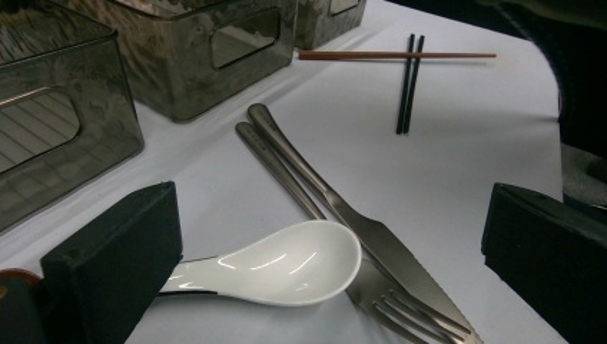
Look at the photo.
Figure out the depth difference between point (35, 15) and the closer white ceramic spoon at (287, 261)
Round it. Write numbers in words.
four centimetres

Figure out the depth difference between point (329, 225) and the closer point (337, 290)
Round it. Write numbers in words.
two centimetres

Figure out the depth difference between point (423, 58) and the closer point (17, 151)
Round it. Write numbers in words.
eighteen centimetres

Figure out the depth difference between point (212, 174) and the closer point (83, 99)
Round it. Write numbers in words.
four centimetres

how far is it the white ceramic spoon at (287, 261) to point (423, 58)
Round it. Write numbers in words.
thirty-two centimetres

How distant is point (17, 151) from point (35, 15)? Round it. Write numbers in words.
nine centimetres

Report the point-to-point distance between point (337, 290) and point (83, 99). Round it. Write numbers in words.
sixteen centimetres

